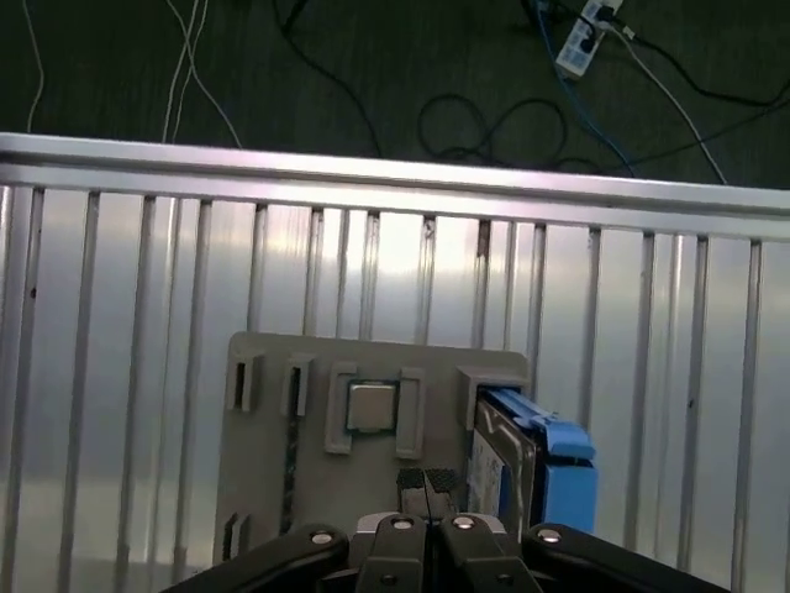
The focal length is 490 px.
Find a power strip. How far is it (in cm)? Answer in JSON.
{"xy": [582, 36], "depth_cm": 118.5}
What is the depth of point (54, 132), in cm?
119.9
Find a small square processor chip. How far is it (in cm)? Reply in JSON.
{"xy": [369, 404], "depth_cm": 32.9}
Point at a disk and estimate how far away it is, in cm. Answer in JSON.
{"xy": [516, 460], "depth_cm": 21.3}
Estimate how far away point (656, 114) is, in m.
1.210
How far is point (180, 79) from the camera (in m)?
1.197
